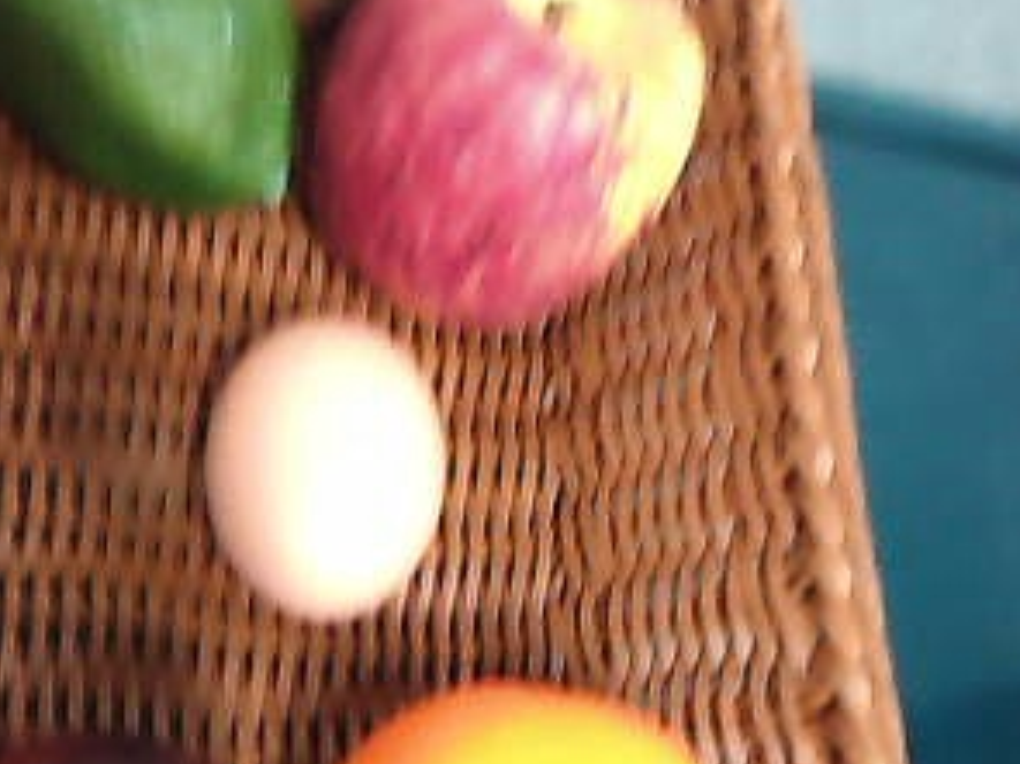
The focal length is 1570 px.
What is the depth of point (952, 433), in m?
0.39
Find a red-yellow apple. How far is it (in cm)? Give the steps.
Position in the image: (513, 74)
Endpoints: (336, 40), (661, 202)
Size in pixels = √((661 − 336)² + (202 − 40)²) = 363 px
Real size ≈ 6.8 cm
Depth = focal length × real size ÷ size in pixels = 1570 × 6.8 ÷ 363 = 29.4 cm
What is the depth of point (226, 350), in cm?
31.8
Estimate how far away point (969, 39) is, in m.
0.44
